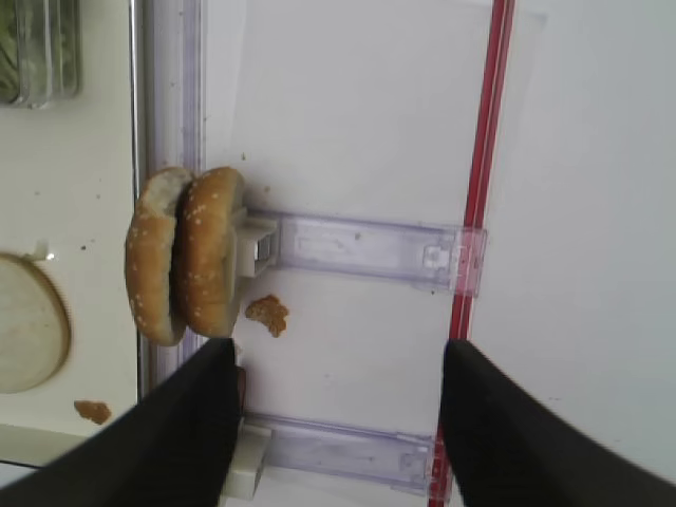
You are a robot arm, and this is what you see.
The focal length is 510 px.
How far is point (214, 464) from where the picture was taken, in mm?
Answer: 101 millimeters.
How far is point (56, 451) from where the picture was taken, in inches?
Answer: 13.5 inches.
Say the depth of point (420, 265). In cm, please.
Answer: 29.3 centimeters.
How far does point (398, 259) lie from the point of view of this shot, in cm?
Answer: 29.4 centimeters.
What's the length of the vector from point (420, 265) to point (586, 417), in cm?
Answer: 13.0 centimeters.
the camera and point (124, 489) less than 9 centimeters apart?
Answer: Yes.
